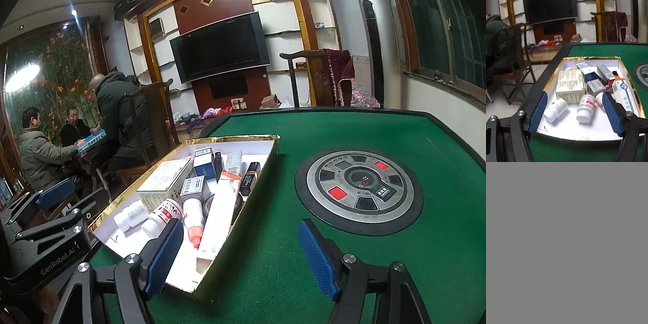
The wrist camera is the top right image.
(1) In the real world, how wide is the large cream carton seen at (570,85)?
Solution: 7.0 cm.
